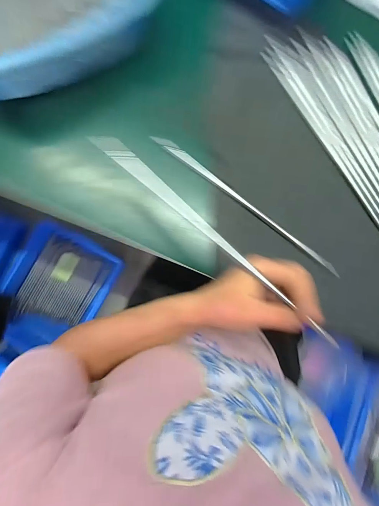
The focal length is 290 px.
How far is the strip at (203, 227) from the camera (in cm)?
26.2
